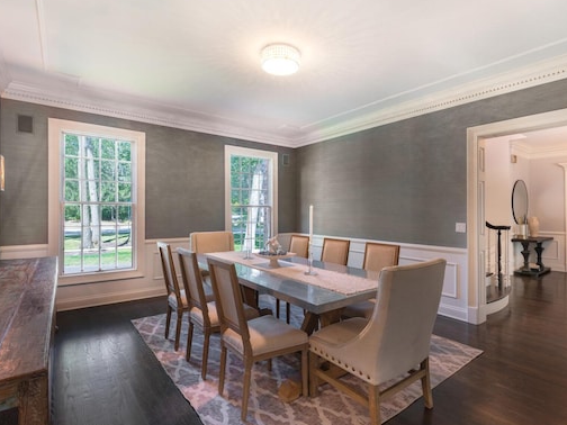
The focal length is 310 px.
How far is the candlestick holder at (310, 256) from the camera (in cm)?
282.1
